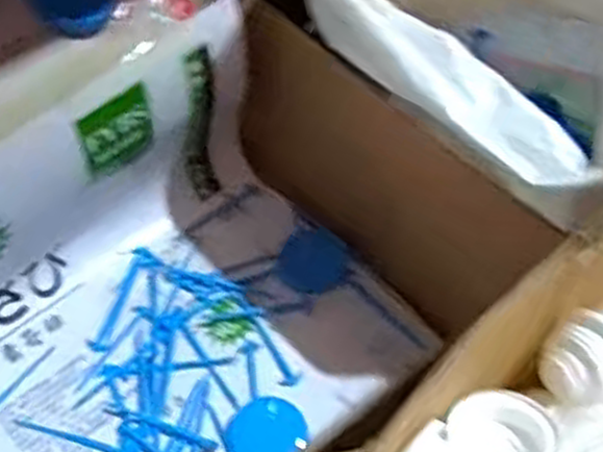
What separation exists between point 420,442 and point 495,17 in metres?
0.670

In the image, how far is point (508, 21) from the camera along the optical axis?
1.053 m

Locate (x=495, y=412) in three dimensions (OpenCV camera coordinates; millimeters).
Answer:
(133, 132, 591)

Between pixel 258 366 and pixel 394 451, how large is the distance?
0.408m

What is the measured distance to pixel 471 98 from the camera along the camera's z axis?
0.747 meters

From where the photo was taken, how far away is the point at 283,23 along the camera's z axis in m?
0.934

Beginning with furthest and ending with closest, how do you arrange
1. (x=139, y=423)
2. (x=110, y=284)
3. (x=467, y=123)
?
(x=110, y=284), (x=139, y=423), (x=467, y=123)

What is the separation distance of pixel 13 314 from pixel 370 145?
0.449 m

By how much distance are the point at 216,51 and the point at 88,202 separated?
0.697 ft

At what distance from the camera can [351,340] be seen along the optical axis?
93.7cm

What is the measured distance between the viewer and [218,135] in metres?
1.027

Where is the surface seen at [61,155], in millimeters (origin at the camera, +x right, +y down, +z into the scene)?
(-239, -70, 807)

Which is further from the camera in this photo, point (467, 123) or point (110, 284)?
point (110, 284)

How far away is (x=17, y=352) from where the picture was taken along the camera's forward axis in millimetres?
895

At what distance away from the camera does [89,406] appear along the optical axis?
859 mm

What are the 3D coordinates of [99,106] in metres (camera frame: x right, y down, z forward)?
(-0.202, -0.117, 0.813)

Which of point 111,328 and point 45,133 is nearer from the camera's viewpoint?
point 45,133

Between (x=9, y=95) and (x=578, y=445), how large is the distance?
0.562 m

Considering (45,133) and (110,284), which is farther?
(110,284)

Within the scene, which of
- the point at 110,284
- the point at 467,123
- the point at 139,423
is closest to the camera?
the point at 467,123

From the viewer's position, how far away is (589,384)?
584 millimetres

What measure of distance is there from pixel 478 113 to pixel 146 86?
12.91 inches

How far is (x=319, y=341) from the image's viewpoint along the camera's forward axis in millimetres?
936
